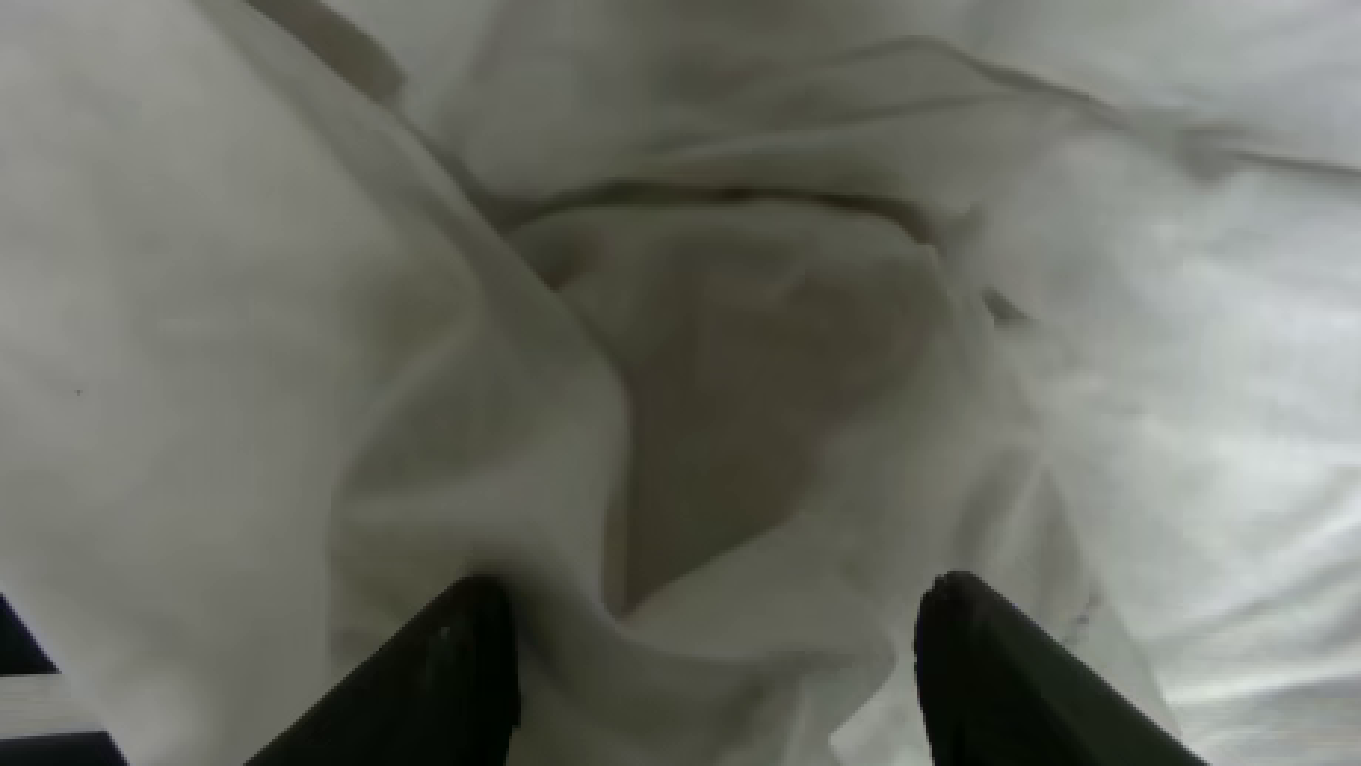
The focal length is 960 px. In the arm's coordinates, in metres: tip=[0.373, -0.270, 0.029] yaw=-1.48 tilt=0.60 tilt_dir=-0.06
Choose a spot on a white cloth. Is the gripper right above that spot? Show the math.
White cloth: pixel (1146, 48)
Spot straight below the gripper: (693, 589)
Gap right in the image ≈ 0.065 m
Gap up in the image ≈ 0.074 m
Image right, in the arm's axes = (cos(yaw), sin(yaw)) = (cos(-1.48), sin(-1.48)) = (0.091, -0.996)
Image up, in the arm's axes = (-sin(yaw), cos(yaw)) = (0.996, 0.091)
Move = gap right × image right + gap up × image up = 0.065 × (0.091, -0.996) + 0.074 × (0.996, 0.091) = (0.080, -0.058) m
New position = tip + move = (0.373, -0.270) + (0.080, -0.058) = (0.453, -0.328) m
Distance to move = √(0.080² + (-0.058)²) = 0.099 m
Lined up (within 0.02 m)? 0.099 ≥ 0.02, so no
